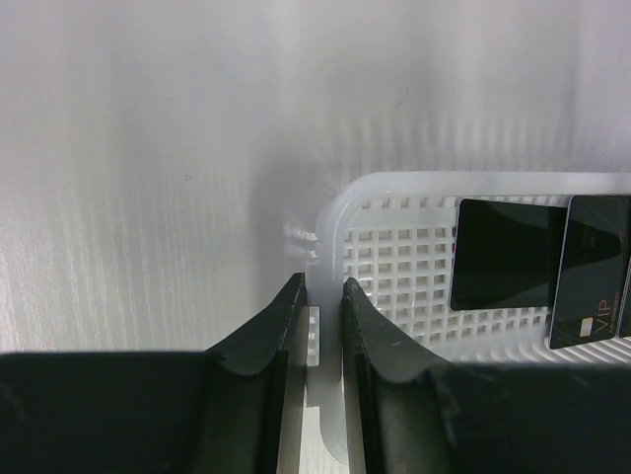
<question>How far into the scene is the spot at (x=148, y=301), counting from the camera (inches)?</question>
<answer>5.4 in</answer>
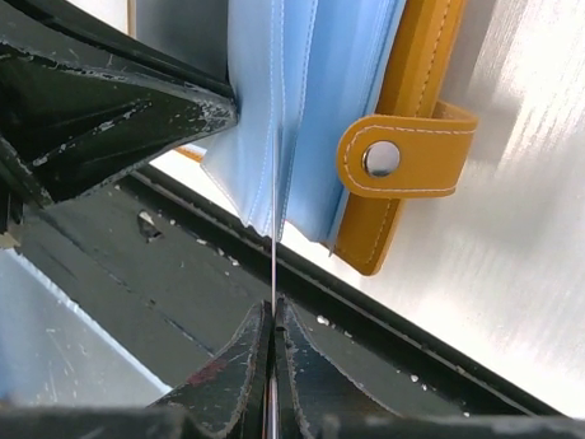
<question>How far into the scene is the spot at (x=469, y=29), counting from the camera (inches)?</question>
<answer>5.9 in</answer>
